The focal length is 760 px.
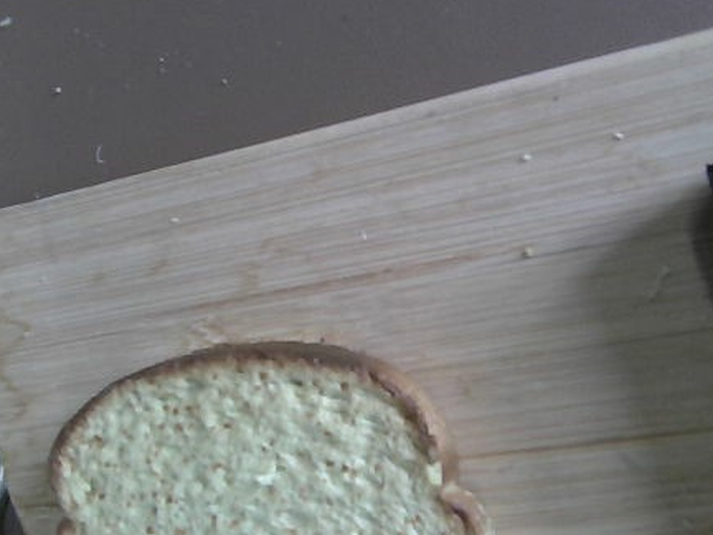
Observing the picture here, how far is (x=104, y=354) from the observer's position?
0.208 m

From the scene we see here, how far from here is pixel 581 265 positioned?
17.5cm

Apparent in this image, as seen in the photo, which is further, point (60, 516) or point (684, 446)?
point (60, 516)

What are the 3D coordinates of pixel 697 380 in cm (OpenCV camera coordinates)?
(7.5, 2.5, 17.0)

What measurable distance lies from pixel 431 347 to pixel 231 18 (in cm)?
10.6

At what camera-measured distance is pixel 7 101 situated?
231 mm

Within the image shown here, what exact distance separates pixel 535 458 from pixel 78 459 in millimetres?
112

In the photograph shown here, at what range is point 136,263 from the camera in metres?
0.204

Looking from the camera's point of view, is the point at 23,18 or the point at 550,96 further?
the point at 23,18

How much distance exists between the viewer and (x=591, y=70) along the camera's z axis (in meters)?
0.172

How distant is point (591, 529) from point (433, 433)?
0.044 m

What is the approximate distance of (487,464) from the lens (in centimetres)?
18.3

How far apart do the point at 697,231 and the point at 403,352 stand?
0.072 metres

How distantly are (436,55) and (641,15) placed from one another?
0.163 ft

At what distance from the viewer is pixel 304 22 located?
8.09 inches

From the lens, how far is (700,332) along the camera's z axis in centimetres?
16.9

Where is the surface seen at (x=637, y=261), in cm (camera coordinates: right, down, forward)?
(6.3, -0.1, 17.2)

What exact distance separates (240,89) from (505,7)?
0.074m

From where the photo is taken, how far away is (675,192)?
16.9cm

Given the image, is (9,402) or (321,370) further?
(9,402)

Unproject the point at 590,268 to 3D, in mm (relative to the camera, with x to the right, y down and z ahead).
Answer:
(53, 0, 174)
